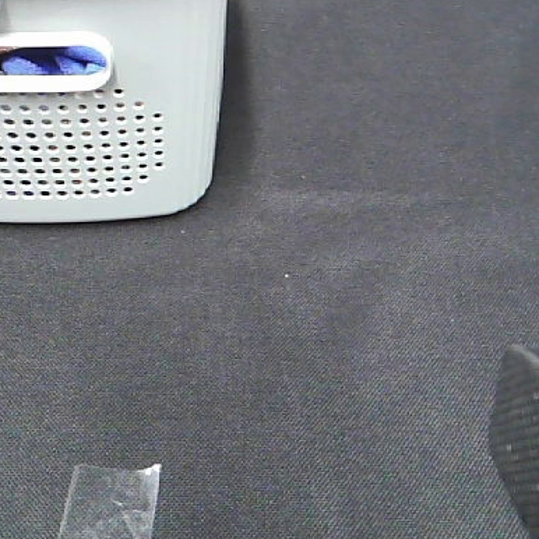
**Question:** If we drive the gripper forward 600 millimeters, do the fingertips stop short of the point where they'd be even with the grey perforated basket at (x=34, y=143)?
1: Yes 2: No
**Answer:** 2: No

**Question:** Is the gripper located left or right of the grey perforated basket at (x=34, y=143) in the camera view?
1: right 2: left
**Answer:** 1: right

